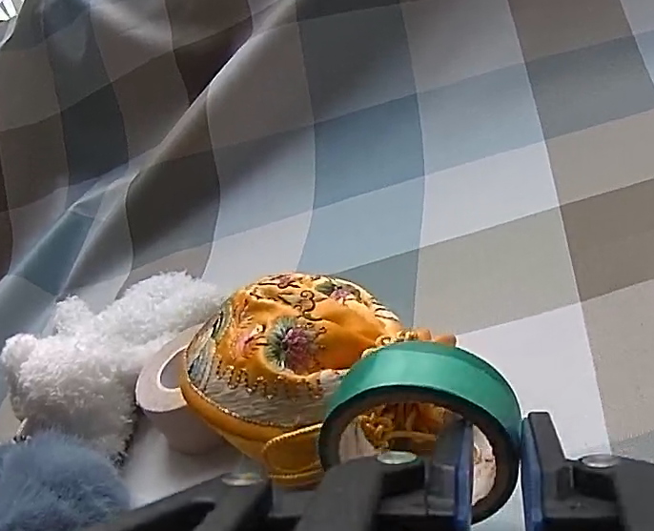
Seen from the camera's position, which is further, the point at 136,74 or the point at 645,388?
the point at 136,74

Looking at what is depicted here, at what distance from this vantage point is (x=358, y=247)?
12.69 inches

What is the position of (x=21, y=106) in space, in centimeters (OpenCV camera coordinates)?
(-25.0, -12.2, 52.3)

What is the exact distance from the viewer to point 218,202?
0.412m

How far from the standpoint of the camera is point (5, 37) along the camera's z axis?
526 mm

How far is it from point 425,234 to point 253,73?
16.5 centimetres

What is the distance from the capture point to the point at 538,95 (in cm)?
35.1

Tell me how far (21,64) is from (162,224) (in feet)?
0.740

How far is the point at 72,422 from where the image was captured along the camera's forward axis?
0.866 feet

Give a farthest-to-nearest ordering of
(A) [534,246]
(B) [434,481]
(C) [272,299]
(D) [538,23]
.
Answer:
(D) [538,23] > (A) [534,246] > (C) [272,299] > (B) [434,481]

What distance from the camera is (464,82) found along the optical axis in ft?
1.233

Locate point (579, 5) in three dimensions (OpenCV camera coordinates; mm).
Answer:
(136, -148, 362)

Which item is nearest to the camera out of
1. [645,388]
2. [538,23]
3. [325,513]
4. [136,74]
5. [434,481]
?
[325,513]

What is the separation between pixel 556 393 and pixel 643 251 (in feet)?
0.224

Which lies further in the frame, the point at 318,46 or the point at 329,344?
the point at 318,46

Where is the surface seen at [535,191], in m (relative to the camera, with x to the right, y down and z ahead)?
(0.089, -0.032, 0.296)

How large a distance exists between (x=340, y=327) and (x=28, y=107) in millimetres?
429

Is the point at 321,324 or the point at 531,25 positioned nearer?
the point at 321,324

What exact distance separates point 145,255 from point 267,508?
0.333m

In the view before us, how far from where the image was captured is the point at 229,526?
0.090 m

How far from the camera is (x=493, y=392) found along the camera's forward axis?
5.55 inches

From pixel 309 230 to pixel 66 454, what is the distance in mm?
176

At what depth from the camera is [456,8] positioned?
39.2 centimetres
